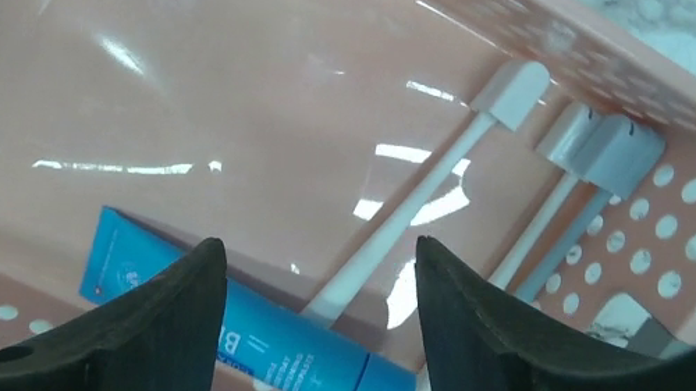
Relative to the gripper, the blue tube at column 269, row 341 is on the left.
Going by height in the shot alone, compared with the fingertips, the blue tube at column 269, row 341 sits lower.
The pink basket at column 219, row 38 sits 4.2 inches from the gripper's fingertips.
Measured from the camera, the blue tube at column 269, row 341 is 8.6 inches away.
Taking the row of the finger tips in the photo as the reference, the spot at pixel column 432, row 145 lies above it.
